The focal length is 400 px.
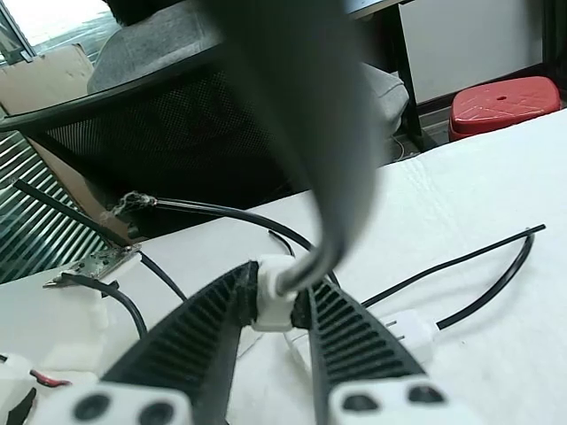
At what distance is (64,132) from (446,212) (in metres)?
0.457

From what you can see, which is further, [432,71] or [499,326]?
[432,71]

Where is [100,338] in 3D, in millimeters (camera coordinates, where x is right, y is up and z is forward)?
(-168, -125, 382)

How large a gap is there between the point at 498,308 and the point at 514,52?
2030 millimetres

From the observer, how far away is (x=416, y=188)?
0.384 metres

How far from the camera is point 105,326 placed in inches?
15.52

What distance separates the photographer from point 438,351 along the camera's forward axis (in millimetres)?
246

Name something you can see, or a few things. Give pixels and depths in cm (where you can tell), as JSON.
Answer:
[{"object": "loose two-prong plug", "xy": [412, 332], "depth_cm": 24.1}, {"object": "small white plug", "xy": [273, 305]}, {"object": "red stool", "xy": [500, 102], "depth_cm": 120.1}]

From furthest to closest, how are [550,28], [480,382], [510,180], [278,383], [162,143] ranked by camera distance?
[550,28], [162,143], [510,180], [278,383], [480,382]

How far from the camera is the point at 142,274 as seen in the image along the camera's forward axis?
0.441 metres

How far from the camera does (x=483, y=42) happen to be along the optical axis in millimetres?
1840

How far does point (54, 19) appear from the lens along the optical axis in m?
1.268

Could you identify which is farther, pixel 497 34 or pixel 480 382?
pixel 497 34

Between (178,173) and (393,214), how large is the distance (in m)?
0.331

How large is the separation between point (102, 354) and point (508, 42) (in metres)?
2.106

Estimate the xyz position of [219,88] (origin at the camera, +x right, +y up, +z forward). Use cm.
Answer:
(-7.3, 14.5, 49.2)

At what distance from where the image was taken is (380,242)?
0.343m

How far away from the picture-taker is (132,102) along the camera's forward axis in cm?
48.5
